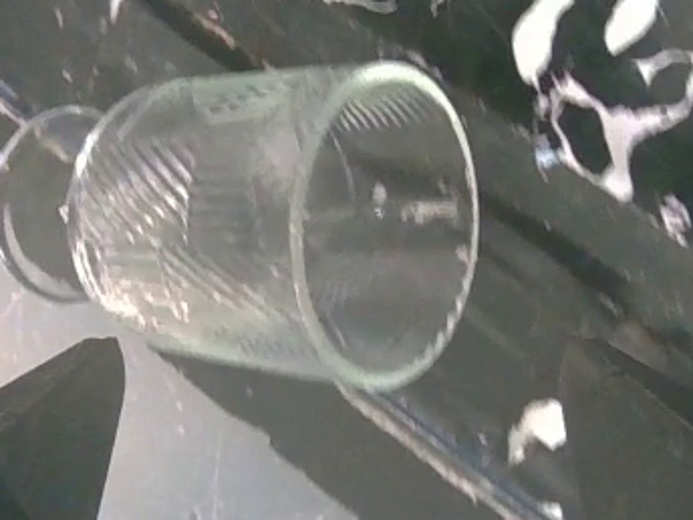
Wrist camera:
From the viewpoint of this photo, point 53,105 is 282 mm away.
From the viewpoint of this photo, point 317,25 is 212 mm away.
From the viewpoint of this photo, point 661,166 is 180 mm away.
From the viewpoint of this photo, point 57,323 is 342 mm away.
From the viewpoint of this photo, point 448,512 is 267 mm away.
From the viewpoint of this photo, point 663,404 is 108 mm away.
